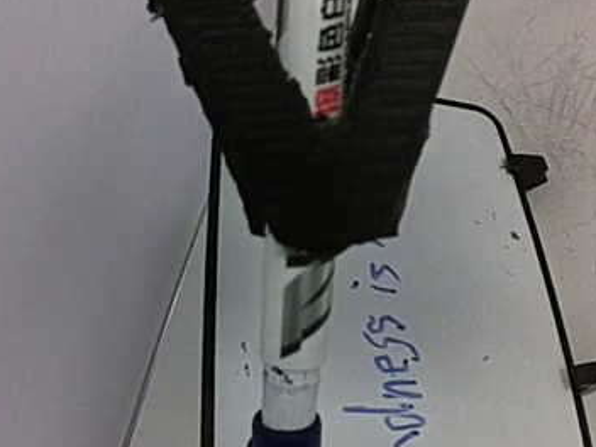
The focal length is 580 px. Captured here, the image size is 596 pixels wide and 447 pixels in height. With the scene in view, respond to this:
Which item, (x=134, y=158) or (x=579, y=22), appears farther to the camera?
(x=134, y=158)

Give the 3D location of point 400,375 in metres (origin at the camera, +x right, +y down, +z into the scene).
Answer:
(0.050, 0.074, 0.273)

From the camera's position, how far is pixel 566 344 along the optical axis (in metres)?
0.312

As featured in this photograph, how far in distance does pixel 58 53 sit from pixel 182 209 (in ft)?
0.834

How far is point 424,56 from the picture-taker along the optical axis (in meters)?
0.065

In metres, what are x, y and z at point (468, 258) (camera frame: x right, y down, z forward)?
(0.100, 0.020, 0.327)

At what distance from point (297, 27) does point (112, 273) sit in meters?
0.656

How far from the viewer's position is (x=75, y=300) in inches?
25.33

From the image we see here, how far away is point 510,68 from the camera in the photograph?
1.484 ft

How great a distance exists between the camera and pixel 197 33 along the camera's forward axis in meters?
0.061

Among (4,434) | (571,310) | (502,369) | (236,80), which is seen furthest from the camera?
(4,434)

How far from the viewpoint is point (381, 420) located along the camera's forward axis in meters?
0.258

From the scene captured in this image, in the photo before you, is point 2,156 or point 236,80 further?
point 2,156

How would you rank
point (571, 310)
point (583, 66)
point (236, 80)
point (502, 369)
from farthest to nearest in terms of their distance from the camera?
point (583, 66), point (571, 310), point (502, 369), point (236, 80)

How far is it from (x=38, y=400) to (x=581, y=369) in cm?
57.7

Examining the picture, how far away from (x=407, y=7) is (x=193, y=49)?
25mm

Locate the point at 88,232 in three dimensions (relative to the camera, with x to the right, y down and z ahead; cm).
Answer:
(-24.8, 1.1, 65.5)

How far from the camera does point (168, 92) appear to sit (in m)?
0.725

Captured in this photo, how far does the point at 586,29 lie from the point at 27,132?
578mm

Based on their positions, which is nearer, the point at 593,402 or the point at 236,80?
the point at 236,80

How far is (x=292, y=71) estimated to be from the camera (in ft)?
0.220

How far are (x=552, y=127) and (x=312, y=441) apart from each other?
14.99 inches

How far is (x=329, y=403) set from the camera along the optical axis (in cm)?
25.6
